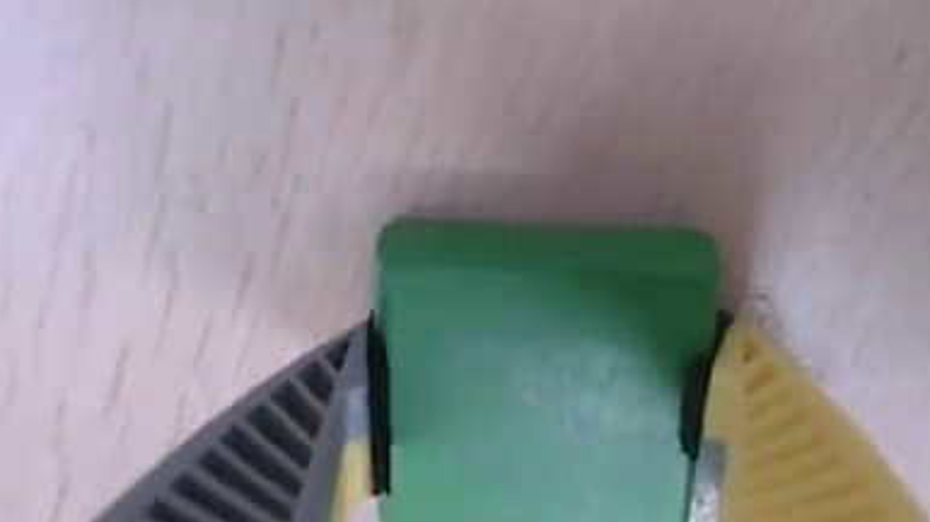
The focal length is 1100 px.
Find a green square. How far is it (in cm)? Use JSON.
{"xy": [542, 346], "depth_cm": 11.5}
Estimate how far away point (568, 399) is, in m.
0.118
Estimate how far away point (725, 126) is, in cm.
10.3
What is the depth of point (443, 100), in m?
0.103
